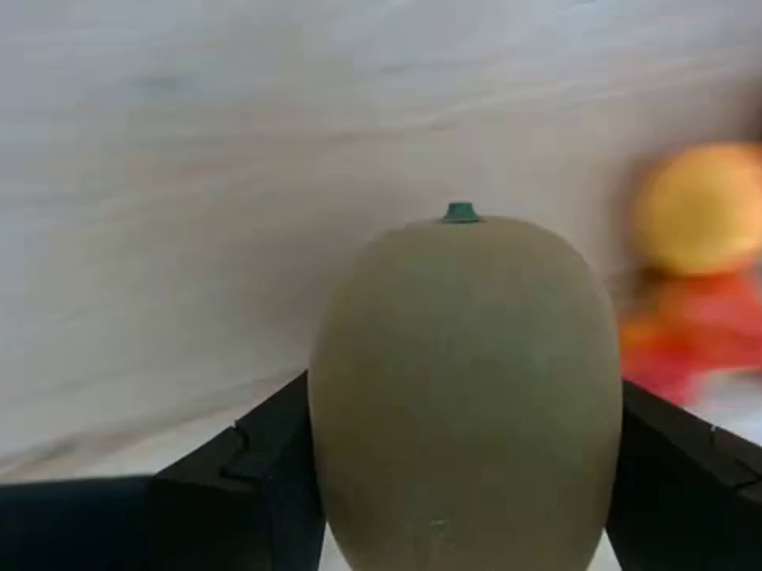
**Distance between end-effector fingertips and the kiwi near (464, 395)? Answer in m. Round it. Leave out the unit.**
0.04

